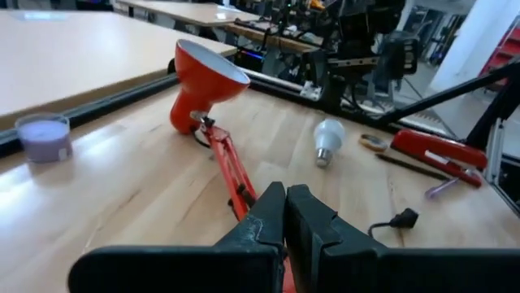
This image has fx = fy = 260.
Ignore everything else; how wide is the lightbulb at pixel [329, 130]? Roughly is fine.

5cm.

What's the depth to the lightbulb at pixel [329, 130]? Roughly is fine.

48cm.

